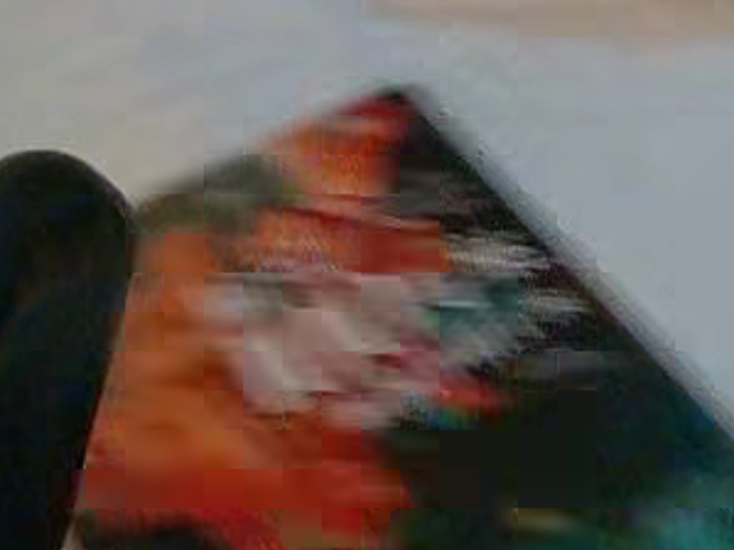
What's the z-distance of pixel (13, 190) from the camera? 8.7 centimetres
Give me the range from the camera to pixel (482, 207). 29.5 centimetres
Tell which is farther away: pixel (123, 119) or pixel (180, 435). Pixel (123, 119)
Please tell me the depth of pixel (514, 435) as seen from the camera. 25.2 centimetres
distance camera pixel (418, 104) 32.9 centimetres
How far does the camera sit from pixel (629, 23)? 34.3 centimetres
